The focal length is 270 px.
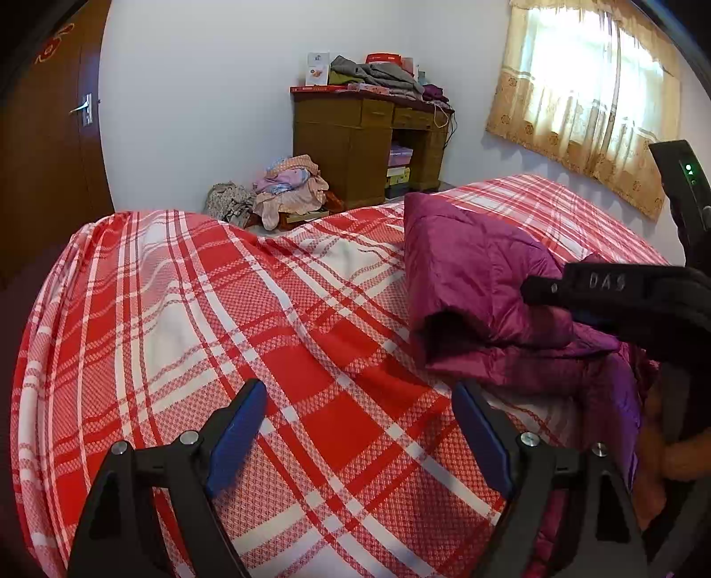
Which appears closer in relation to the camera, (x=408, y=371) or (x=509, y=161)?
(x=408, y=371)

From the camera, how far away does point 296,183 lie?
145.7 cm

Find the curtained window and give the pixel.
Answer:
[591,84]

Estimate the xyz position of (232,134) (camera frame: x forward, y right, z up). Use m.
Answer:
(1.314, -0.772, 1.062)

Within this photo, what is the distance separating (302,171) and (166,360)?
156.6cm

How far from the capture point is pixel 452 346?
6.06 inches

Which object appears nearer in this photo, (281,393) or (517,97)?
(281,393)

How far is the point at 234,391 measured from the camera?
0.128 m

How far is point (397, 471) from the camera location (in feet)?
0.361

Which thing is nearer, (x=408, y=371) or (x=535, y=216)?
(x=408, y=371)

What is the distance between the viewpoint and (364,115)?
126.0 cm

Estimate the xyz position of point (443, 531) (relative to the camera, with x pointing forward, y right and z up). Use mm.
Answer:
(87, 38, -100)

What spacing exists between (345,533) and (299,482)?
31mm

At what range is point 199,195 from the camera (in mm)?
1401

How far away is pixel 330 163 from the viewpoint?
5.013 feet

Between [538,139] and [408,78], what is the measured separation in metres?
1.074

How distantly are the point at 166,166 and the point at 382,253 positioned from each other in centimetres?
160.9

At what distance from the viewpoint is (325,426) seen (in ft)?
0.409
